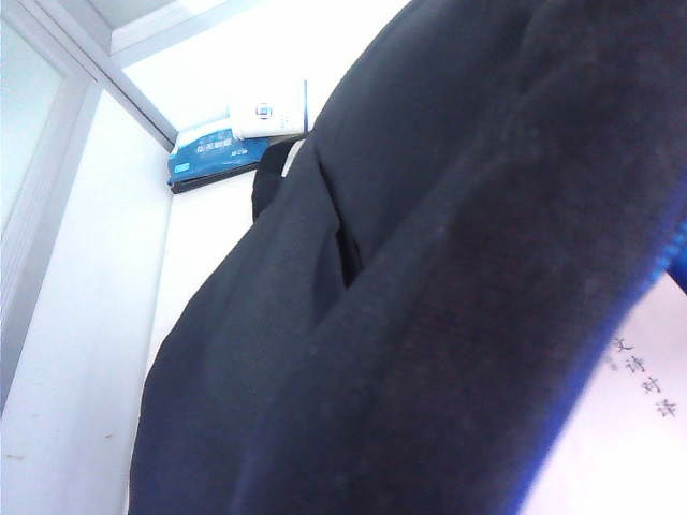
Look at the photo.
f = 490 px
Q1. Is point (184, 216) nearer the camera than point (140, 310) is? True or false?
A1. False.

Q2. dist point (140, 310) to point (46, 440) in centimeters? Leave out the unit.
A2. 15.4

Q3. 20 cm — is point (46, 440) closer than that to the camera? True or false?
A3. False.

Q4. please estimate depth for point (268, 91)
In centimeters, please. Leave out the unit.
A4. 52.7

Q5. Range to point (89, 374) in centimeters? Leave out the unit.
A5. 41.7

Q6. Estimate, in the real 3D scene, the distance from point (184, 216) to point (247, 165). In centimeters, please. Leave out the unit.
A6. 9.6

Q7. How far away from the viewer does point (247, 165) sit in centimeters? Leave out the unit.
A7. 55.7

